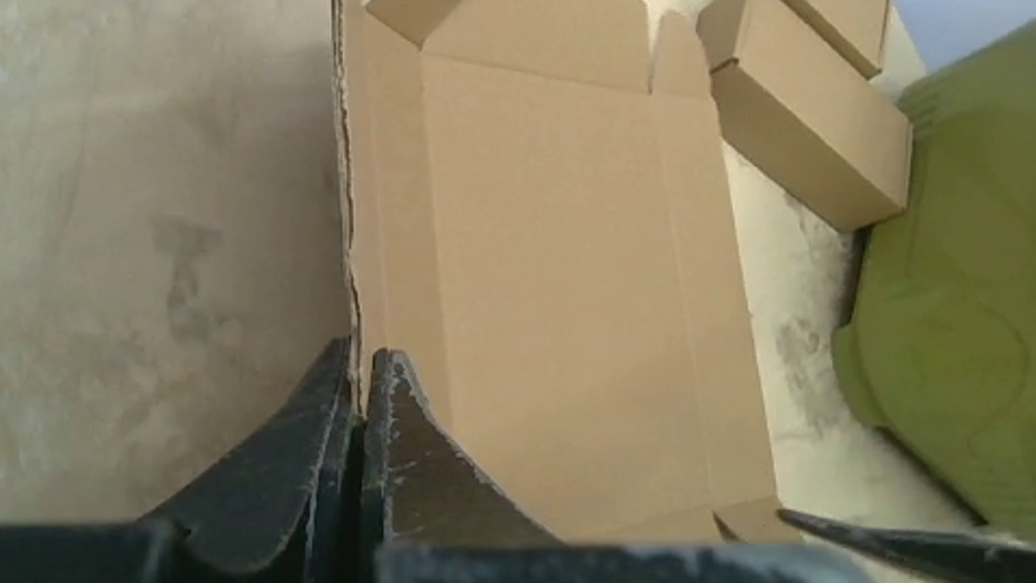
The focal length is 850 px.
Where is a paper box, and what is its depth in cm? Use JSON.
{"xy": [826, 137], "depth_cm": 58.0}
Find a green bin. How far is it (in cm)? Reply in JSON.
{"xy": [967, 343], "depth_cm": 50.3}
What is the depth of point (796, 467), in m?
0.537
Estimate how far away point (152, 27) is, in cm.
40.3
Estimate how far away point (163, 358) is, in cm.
35.7
